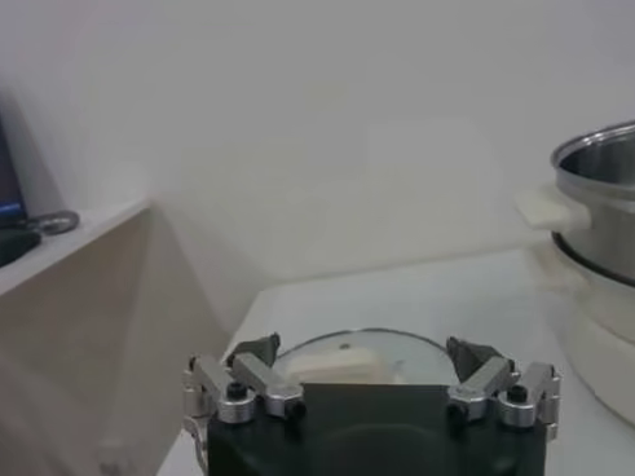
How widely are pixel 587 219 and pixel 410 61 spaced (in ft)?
1.38

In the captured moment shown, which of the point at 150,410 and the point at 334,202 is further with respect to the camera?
the point at 150,410

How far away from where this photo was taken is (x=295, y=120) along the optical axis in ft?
2.31

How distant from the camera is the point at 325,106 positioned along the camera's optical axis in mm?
687

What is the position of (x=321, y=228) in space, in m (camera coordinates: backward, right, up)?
(-0.760, 0.009, 0.017)

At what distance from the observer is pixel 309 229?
2.512 ft

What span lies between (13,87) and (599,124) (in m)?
0.98

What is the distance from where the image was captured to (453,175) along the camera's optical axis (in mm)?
685

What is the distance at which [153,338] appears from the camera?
0.92 metres

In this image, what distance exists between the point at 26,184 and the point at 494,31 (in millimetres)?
866

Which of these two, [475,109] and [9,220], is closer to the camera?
[475,109]

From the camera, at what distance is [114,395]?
100.0 centimetres

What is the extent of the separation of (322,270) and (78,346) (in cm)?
58.9

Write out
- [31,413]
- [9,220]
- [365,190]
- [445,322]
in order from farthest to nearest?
1. [31,413]
2. [9,220]
3. [365,190]
4. [445,322]

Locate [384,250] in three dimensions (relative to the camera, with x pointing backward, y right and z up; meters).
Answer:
(-0.750, 0.121, -0.022)

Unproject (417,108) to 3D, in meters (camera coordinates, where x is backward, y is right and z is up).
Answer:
(-0.662, 0.158, 0.205)

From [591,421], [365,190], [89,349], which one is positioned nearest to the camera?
[591,421]

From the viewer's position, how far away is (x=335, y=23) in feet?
2.11

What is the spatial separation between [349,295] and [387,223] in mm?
144

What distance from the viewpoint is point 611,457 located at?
1.095ft

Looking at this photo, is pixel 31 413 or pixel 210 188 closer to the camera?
pixel 210 188

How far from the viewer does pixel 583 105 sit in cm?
61.5

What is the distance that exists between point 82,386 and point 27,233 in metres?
0.54
